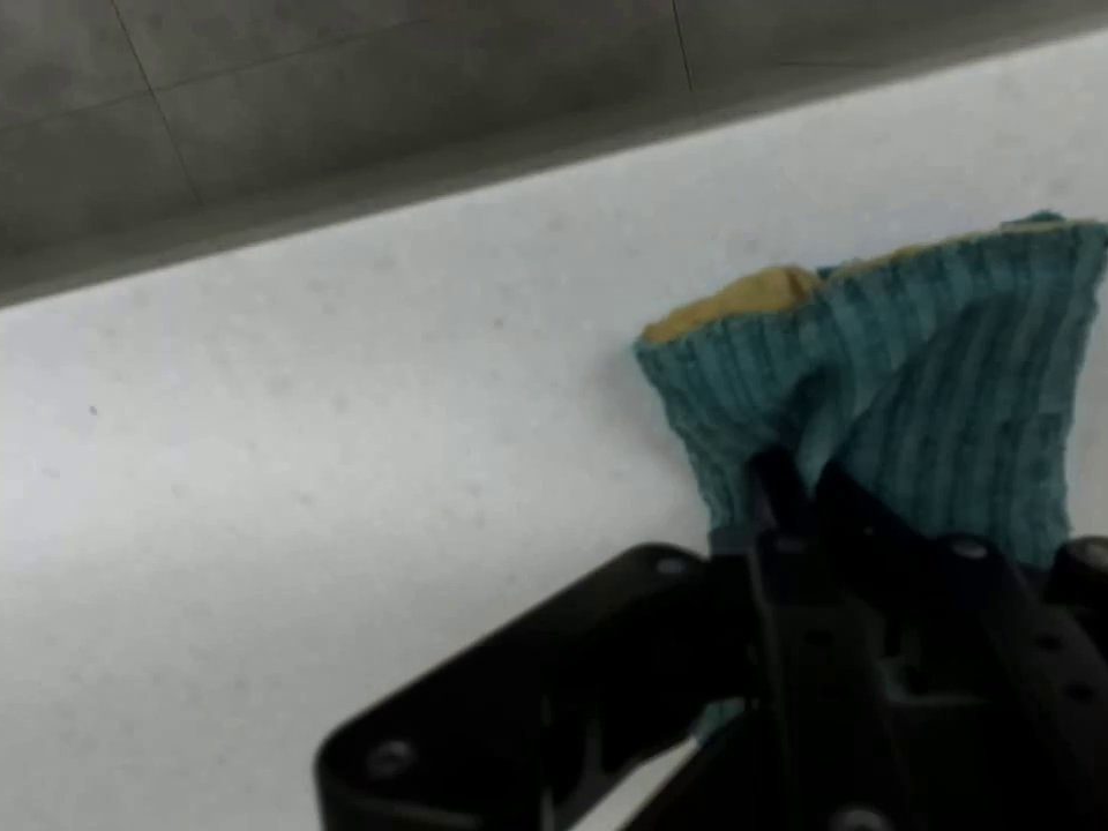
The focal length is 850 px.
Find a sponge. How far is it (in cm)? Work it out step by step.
Location: (950, 404)
Endpoints: (642, 370), (1076, 393)
Span in the image = √((1076 - 642)² + (393 - 370)²) = 435 px
True span ≈ 7.7 cm
Depth = focal length · true span / span in the image = 850 · 7.7 / 435 = 15.0 cm
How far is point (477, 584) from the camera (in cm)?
19.2
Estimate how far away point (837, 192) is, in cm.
15.8
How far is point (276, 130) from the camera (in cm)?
100.8
